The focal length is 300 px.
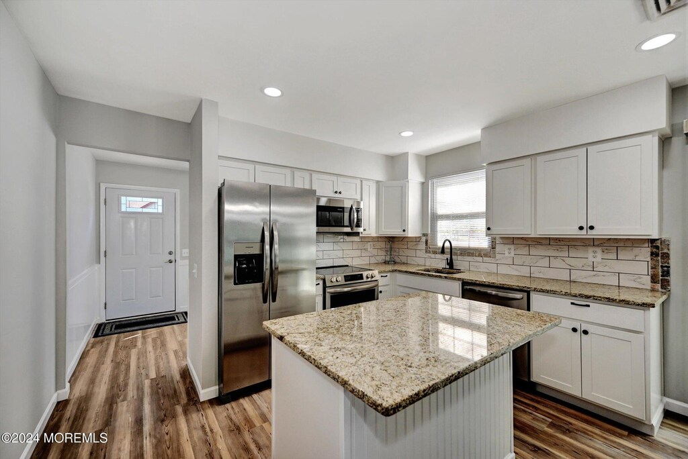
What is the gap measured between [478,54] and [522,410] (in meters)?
2.63

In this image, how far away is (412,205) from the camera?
4168mm

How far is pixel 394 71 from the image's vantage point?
2.08m

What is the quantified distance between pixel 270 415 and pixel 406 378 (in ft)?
6.12

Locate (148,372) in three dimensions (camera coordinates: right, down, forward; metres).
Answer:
(-1.95, 1.43, 3.01)

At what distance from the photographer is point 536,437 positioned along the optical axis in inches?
80.6

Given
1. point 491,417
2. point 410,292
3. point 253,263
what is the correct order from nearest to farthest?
point 491,417 < point 253,263 < point 410,292

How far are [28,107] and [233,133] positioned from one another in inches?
54.8

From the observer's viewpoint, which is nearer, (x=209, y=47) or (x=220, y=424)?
(x=209, y=47)

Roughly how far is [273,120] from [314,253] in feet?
4.49

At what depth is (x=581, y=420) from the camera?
224 cm

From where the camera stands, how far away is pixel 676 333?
2.26m

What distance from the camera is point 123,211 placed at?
15.5 feet

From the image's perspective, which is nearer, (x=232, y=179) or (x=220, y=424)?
(x=220, y=424)

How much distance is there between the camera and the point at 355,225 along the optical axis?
3.78 meters

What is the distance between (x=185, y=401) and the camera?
2.51 metres

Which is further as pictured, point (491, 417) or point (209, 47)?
point (209, 47)

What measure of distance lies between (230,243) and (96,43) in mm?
1511

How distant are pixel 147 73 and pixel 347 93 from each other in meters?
1.44

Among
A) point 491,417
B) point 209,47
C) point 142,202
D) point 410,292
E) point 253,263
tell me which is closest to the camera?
point 491,417

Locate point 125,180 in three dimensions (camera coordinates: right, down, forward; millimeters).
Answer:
(-3433, -775, 4730)

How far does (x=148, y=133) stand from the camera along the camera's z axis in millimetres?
2801

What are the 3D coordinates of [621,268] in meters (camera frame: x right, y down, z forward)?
(2.33, 0.33, 2.53)
